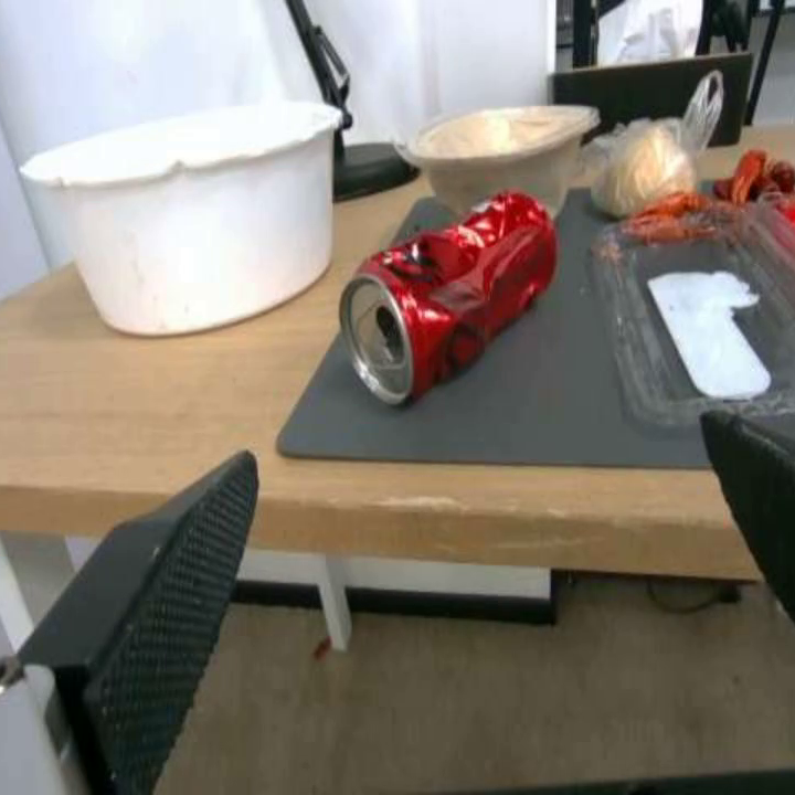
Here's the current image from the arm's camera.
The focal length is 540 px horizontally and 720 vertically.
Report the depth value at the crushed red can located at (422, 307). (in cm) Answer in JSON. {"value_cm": 26.6}
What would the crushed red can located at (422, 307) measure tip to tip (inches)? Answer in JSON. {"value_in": 5.4}
